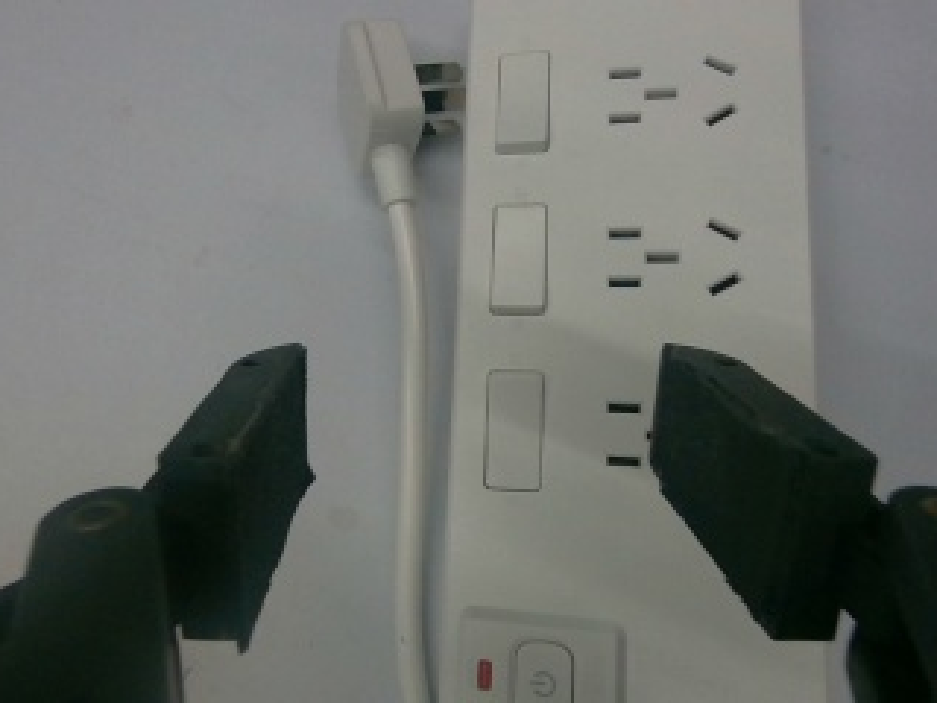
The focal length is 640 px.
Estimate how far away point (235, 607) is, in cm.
7.0
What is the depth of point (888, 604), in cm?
6.4
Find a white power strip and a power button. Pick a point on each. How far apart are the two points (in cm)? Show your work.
White power strip: at (633, 247), depth ≈ 15.4 cm
Power button: at (543, 657), depth ≈ 14.4 cm
Gap across the image ≈ 9.8 cm
Depth gap = 15.4 − 14.4 = 1.0 cm
Total distance = √(gap across the image² + depth gap²) = √(9.8² + 1.0²) = 9.9 cm
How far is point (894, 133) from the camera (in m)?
0.165
